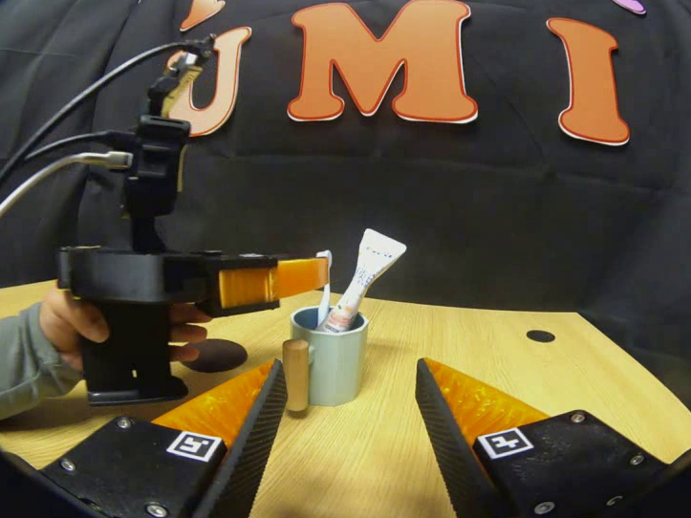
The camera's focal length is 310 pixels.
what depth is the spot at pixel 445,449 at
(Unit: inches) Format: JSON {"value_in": 3.3}
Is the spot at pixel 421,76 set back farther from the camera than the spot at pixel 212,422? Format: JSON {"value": true}
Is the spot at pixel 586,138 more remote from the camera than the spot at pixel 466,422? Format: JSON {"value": true}
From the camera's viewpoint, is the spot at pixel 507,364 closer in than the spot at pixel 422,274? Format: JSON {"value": true}
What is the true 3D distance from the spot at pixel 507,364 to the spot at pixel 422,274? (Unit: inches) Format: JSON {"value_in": 10.6}
